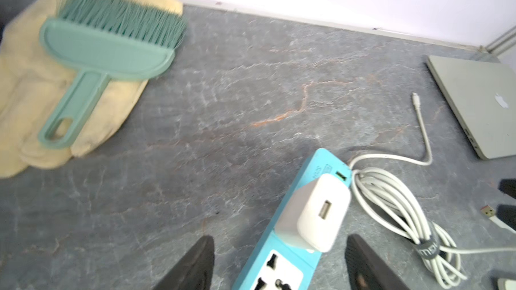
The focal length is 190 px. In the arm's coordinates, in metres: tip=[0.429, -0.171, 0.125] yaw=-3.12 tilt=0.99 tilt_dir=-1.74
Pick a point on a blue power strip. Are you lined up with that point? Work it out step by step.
Blue power strip: pixel (267, 265)
Going straight down, the gripper lands at: (245, 246)
Offset right in the picture ≈ 0.016 m
Offset up in the picture ≈ -0.013 m
Picture right, in the arm's axes = (cos(yaw), sin(yaw)) = (cos(-3.12), sin(-3.12)) = (-1.000, -0.022)
Picture up, in the arm's axes = (-sin(yaw), cos(yaw)) = (0.022, -1.000)
Move = offset right × picture right + offset up × picture up = 0.016 × (-1.000, -0.022) + (-0.013) × (0.022, -1.000) = (-0.016, 0.013) m
New position = tip + move = (0.429, -0.171) + (-0.016, 0.013) = (0.413, -0.158) m
Length of the move = √((-0.016)² + 0.013²) = 0.021 m
Lined up (within 0.02 m)? 0.021 ≥ 0.02, so no
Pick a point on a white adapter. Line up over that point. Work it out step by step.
White adapter: pixel (314, 214)
Going straight down, the gripper lands at: (245, 246)
Offset right in the picture ≈ 0.032 m
Offset up in the picture ≈ 0.016 m
Picture right, in the arm's axes = (cos(yaw), sin(yaw)) = (cos(-3.12), sin(-3.12)) = (-1.000, -0.022)
Picture up, in the arm's axes = (-sin(yaw), cos(yaw)) = (0.022, -1.000)
Move = offset right × picture right + offset up × picture up = 0.032 × (-1.000, -0.022) + 0.016 × (0.022, -1.000) = (-0.032, -0.017) m
New position = tip + move = (0.429, -0.171) + (-0.032, -0.017) = (0.397, -0.188) m
Length of the move = √((-0.032)² + (-0.017)²) = 0.036 m
Already lined up (within 0.02 m)? 0.036 ≥ 0.02, so no
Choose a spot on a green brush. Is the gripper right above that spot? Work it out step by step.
Green brush: pixel (109, 45)
Going straight down, the gripper lands at: (245, 246)
Offset right in the picture ≈ -0.165 m
Offset up in the picture ≈ 0.184 m
Picture right, in the arm's axes = (cos(yaw), sin(yaw)) = (cos(-3.12), sin(-3.12)) = (-1.000, -0.022)
Picture up, in the arm's axes = (-sin(yaw), cos(yaw)) = (0.022, -1.000)
Move = offset right × picture right + offset up × picture up = -0.165 × (-1.000, -0.022) + 0.184 × (0.022, -1.000) = (0.169, -0.180) m
New position = tip + move = (0.429, -0.171) + (0.169, -0.180) = (0.598, -0.351) m
Length of the move = √(0.169² + (-0.180)²) = 0.247 m
Lined up (within 0.02 m)? 0.247 ≥ 0.02, so no
